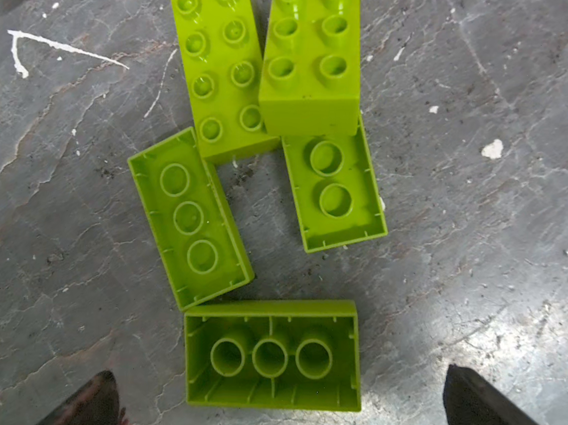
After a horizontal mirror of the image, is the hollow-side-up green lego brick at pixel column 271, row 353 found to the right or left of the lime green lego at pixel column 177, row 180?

Left.

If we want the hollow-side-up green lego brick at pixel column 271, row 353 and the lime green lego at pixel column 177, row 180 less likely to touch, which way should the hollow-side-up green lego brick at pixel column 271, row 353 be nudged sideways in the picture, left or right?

Right.

